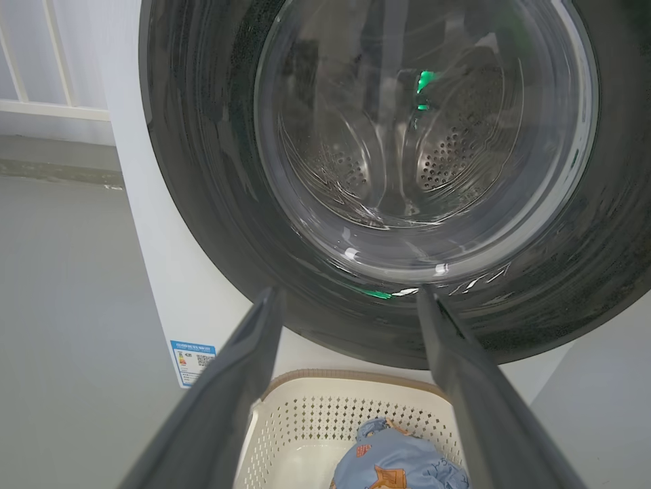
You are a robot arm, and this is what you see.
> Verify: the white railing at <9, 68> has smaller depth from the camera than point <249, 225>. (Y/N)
N
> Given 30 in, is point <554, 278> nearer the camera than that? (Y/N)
Y
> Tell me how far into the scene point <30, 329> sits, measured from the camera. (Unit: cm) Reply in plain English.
From the lens, point <30, 329> is about 69.1 cm away.
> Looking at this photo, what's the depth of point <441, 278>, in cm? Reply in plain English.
In this image, the depth of point <441, 278> is roughly 39.5 cm.
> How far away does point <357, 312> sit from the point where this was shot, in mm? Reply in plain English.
The range from the camera to point <357, 312> is 406 mm.
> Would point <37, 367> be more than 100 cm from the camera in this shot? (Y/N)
N
